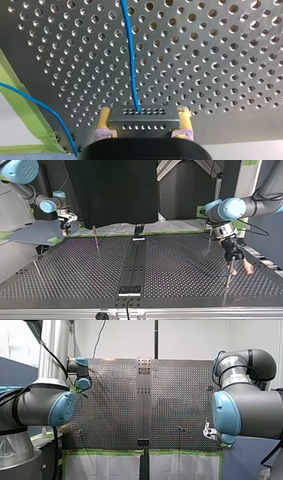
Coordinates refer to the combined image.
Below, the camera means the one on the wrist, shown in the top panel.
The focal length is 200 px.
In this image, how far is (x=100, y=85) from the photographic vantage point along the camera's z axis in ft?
0.884

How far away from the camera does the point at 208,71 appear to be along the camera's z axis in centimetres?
24.0

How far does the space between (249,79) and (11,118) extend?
356mm

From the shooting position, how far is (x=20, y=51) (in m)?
0.254

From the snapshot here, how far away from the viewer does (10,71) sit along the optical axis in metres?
0.272

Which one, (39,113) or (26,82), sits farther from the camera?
(39,113)

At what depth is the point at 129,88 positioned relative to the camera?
26.8 cm

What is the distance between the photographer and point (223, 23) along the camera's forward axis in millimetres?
209

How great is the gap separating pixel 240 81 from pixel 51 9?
0.231 m

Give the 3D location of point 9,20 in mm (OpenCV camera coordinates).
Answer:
(-152, -75, 231)

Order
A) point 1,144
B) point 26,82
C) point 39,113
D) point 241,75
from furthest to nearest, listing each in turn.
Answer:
point 1,144 → point 39,113 → point 26,82 → point 241,75

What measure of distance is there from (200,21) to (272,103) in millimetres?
143

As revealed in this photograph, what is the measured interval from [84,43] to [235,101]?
203 millimetres

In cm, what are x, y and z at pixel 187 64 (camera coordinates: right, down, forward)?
(5.4, -2.6, 24.0)

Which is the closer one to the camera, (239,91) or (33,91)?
(239,91)

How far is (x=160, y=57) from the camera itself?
24.0 centimetres

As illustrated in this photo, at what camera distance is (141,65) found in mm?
246
